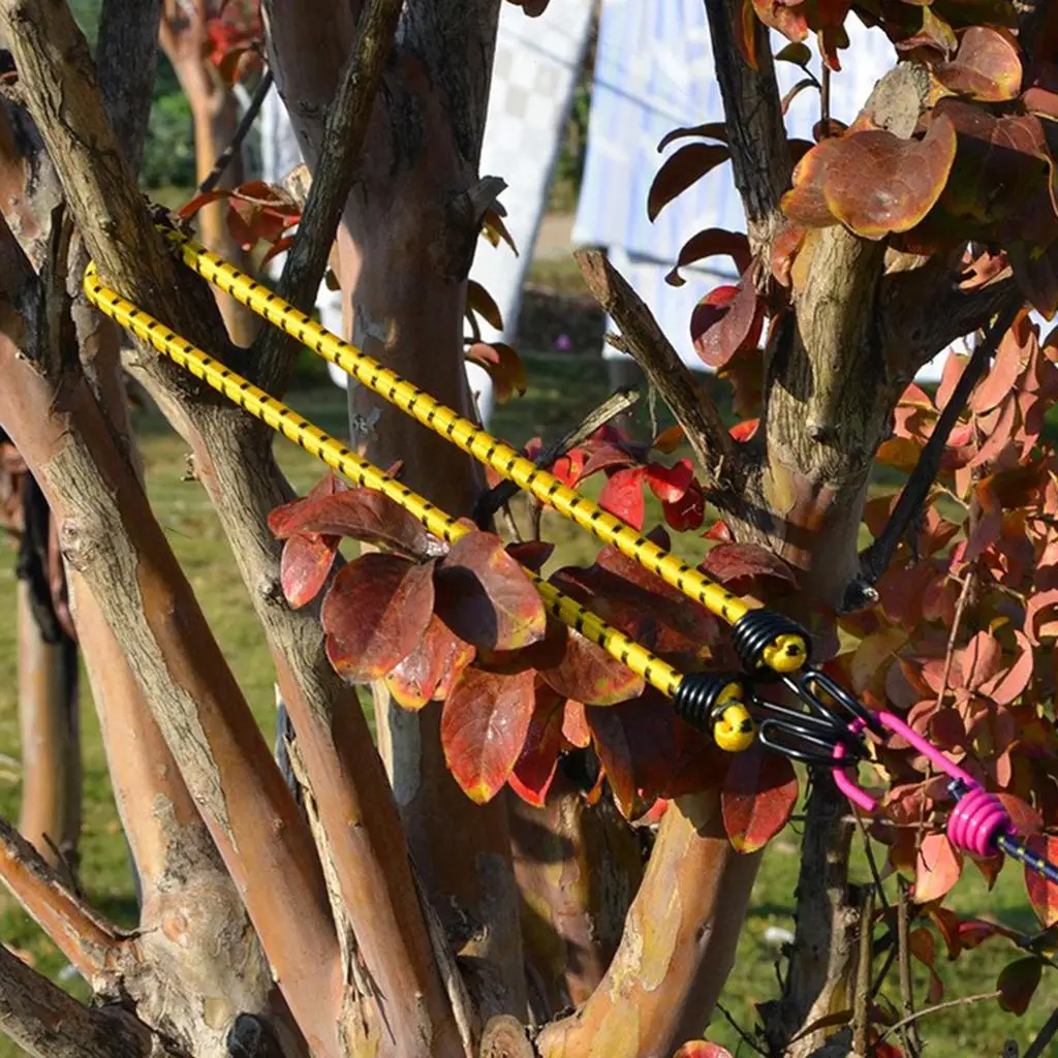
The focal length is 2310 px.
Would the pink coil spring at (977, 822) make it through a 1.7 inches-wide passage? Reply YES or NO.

YES

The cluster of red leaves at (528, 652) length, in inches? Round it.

8 inches

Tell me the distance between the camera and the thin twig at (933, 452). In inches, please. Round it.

38 inches

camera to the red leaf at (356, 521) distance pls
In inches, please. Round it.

32 inches

